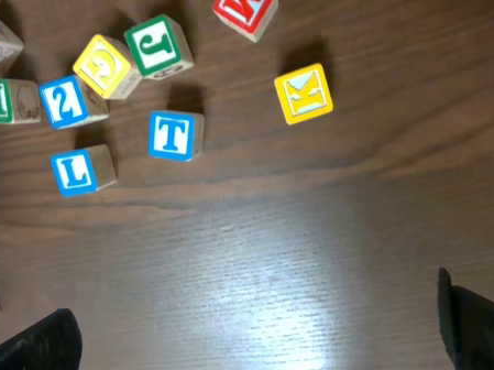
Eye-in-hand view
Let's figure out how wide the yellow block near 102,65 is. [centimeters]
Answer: 3.1 cm
